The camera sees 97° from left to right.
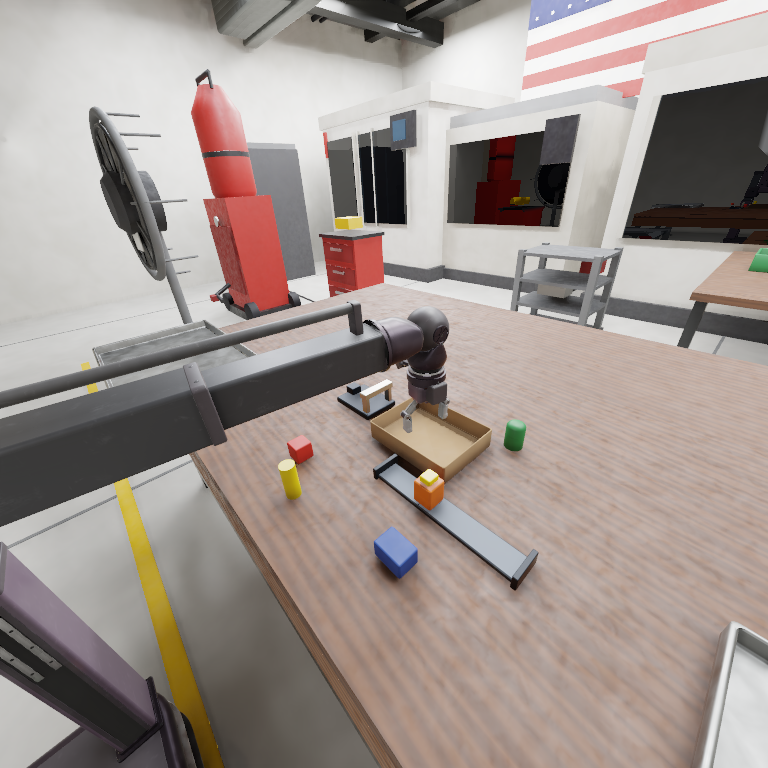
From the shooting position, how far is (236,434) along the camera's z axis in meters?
1.00

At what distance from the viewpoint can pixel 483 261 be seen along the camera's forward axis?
538.1 centimetres

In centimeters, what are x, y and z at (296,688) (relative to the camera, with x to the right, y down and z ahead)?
(-29.8, 103.6, 115.0)

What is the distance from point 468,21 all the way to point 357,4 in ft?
7.67

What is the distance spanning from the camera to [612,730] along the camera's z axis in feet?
1.40

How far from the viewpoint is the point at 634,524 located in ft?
2.21

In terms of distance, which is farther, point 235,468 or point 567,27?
point 567,27

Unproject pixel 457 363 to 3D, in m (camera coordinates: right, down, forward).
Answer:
(0.286, -0.080, 1.316)

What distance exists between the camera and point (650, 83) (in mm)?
3135

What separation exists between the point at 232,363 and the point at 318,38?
9.06 metres

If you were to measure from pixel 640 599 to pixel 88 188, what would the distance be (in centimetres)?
748.0

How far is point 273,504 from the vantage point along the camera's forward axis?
0.77 m

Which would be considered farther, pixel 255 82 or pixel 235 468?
pixel 255 82

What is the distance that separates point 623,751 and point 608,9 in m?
6.38

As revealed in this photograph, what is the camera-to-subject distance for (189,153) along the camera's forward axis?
5793 mm

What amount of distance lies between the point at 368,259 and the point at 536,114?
270.9 cm

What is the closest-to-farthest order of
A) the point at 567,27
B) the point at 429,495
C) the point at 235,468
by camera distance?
the point at 429,495
the point at 235,468
the point at 567,27

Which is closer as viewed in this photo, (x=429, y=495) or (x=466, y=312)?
(x=429, y=495)

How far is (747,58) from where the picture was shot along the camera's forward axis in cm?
269.8

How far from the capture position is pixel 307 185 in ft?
24.04

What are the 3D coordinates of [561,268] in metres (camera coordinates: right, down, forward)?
(2.399, -1.561, 4.569)

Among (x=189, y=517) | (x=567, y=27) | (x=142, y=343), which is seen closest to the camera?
(x=142, y=343)

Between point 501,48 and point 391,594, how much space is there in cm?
899.3
